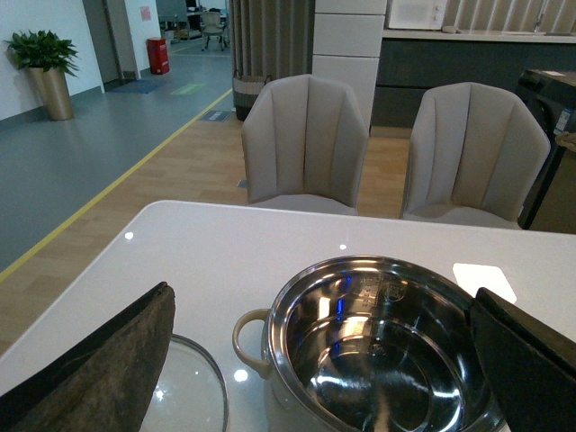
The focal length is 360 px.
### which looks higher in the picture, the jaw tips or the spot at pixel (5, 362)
The jaw tips are higher in the picture.

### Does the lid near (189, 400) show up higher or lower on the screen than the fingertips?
In the shot, the lid near (189, 400) appears lower than the fingertips.

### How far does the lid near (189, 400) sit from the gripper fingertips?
About 42.0 cm straight-line.

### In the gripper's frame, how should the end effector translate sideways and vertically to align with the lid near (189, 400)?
The gripper should go 13.0 cm to the left and 34.7 cm down.

